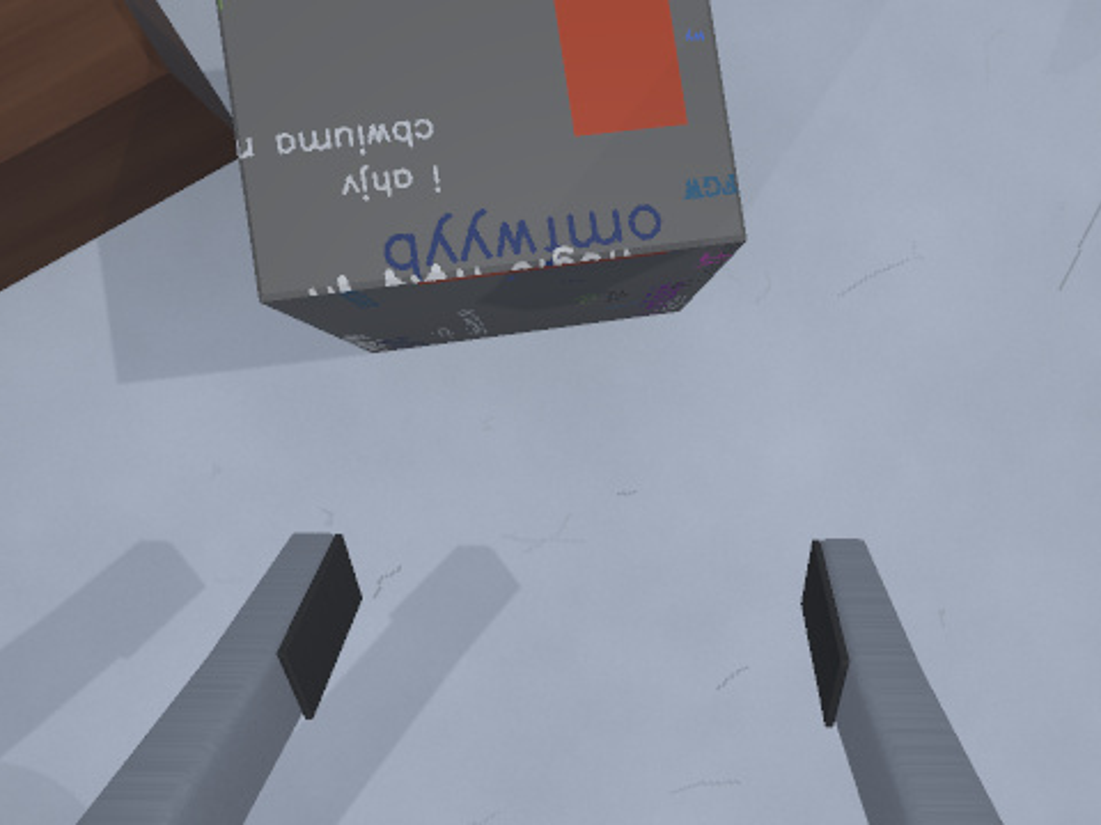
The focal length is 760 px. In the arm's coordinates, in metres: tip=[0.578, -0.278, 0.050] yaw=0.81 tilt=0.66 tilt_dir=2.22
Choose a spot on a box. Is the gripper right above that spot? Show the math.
Box: pixel (480, 161)
Going straight down, the gripper lands at: (571, 519)
Error right in the picture ≈ -0.014 m
Error up in the picture ≈ 0.056 m
Picture right, in the arm's axes = (cos(yaw), sin(yaw)) = (cos(0.81), sin(0.81)) = (0.689, 0.724)
Picture up, in the arm's axes = (-sin(yaw), cos(yaw)) = (-0.724, 0.689)
Move = error right · picture right + error up · picture up = -0.014 · (0.689, 0.724) + 0.056 · (-0.724, 0.689) = (-0.050, 0.028) m
Target = tip + move = (0.578, -0.278) + (-0.050, 0.028) = (0.528, -0.250) m
Length of the move = √((-0.050)² + 0.028²) = 0.057 m
Lined up (within 0.02 m)? 0.057 ≥ 0.02, so no
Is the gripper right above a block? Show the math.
Block: pixel (42, 136)
Going straight down, the gripper lands at: (571, 519)
Error right in the picture ≈ -0.088 m
Error up in the picture ≈ 0.066 m
Picture right, in the arm's axes = (cos(yaw), sin(yaw)) = (cos(0.81), sin(0.81)) = (0.689, 0.724)
Picture up, in the arm's axes = (-sin(yaw), cos(yaw)) = (-0.724, 0.689)
Move = error right · picture right + error up · picture up = -0.088 · (0.689, 0.724) + 0.066 · (-0.724, 0.689) = (-0.108, -0.018) m
Target = tip + move = (0.578, -0.278) + (-0.108, -0.018) = (0.470, -0.296) m
Length of the move = √((-0.108)² + (-0.018)²) = 0.109 m
Lined up (within 0.02 m)? 0.109 ≥ 0.02, so no
